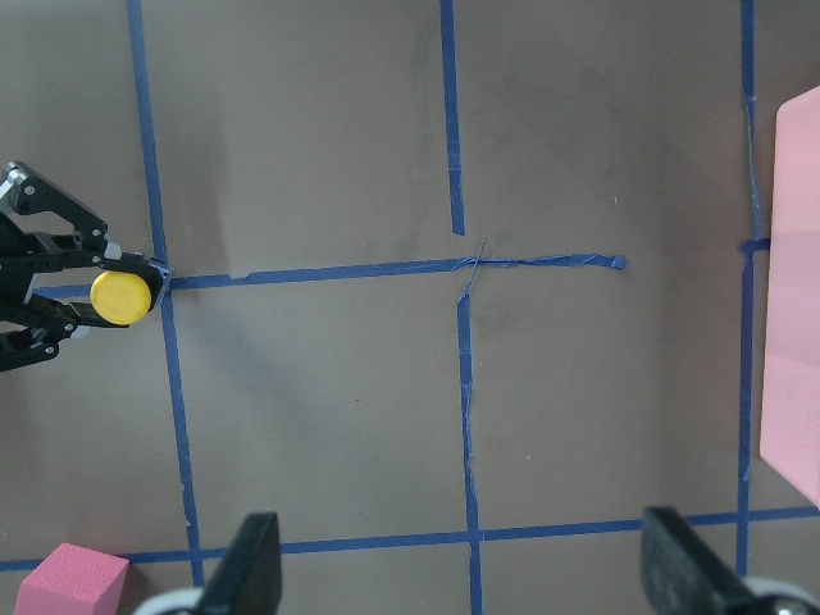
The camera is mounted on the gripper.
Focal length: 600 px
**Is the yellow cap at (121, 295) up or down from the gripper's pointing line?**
Move the gripper up.

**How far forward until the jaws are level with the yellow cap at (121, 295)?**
Close to 25.1 cm.

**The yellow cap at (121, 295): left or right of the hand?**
The yellow cap at (121, 295)? left.

